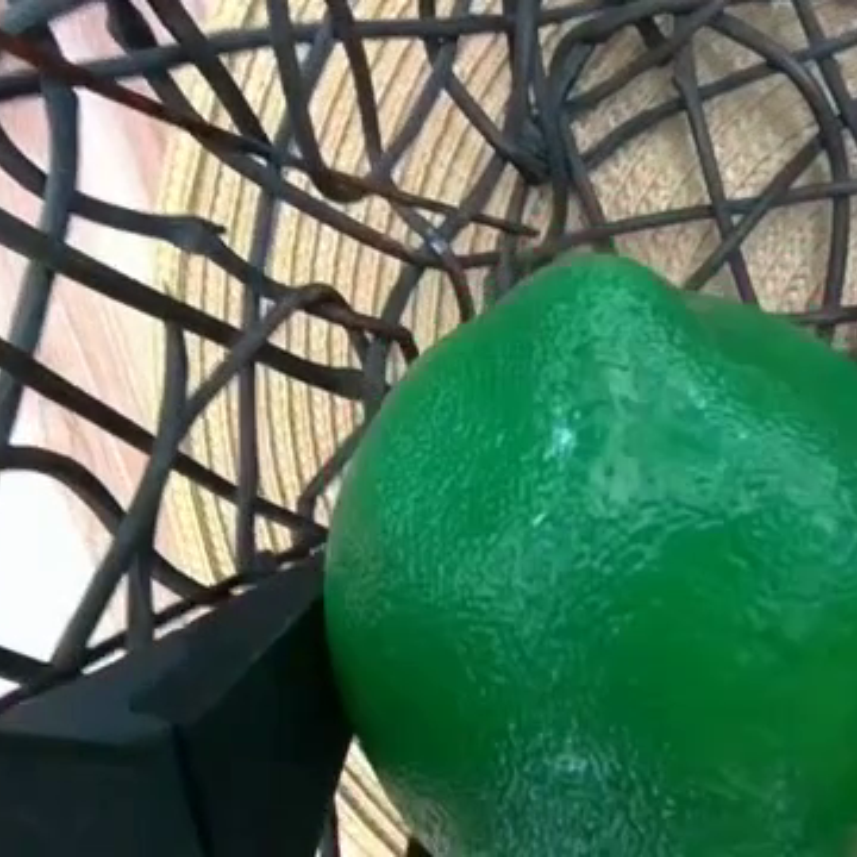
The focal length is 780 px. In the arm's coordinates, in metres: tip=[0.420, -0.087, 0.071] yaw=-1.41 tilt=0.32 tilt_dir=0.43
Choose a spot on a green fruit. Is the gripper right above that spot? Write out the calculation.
Green fruit: pixel (641, 560)
Where the gripper would land: (611, 563)
Offset right in the picture ≈ 0.003 m
Offset up in the picture ≈ 0.010 m
Picture right, in the arm's axes = (cos(yaw), sin(yaw)) = (cos(-1.41), sin(-1.41)) = (0.160, -0.987)
Picture up, in the arm's axes = (-sin(yaw), cos(yaw)) = (0.987, 0.160)
Move = offset right * picture right + offset up * picture up = 0.003 * (0.160, -0.987) + 0.010 * (0.987, 0.160) = (0.010, -0.001) m
Target = tip + move = (0.420, -0.087) + (0.010, -0.001) = (0.430, -0.088) m
Distance to move = sqrt(0.010^2 + (-0.001)^2) = 0.010 m
Lined up (within 0.02 m)? 0.010 < 0.02, so yes
